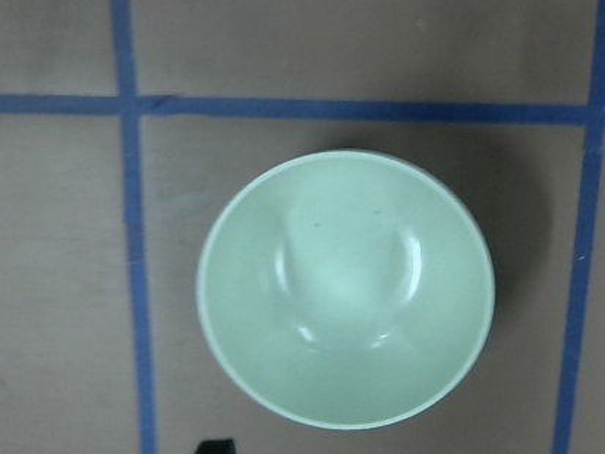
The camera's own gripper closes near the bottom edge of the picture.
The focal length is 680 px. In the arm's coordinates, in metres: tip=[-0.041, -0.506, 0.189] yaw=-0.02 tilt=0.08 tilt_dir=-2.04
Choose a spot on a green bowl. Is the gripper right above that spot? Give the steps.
Green bowl: at (346, 274)
Going straight down, the gripper lands at: (429, 256)
Gap right in the picture ~ -0.044 m
Gap up in the picture ~ -0.012 m
Picture right, in the arm's axes = (cos(yaw), sin(yaw)) = (cos(-0.02), sin(-0.02)) = (1.000, -0.020)
Picture up, in the arm's axes = (-sin(yaw), cos(yaw)) = (0.020, 1.000)
Move = gap right * picture right + gap up * picture up = -0.044 * (1.000, -0.020) + (-0.012) * (0.020, 1.000) = (-0.044, -0.011) m
Goal = tip + move = (-0.041, -0.506) + (-0.044, -0.011) = (-0.085, -0.517) m
Length of the move = sqrt((-0.044)**2 + (-0.011)**2) = 0.045 m
Lined up (within 0.02 m)? 0.045 >= 0.02, so no
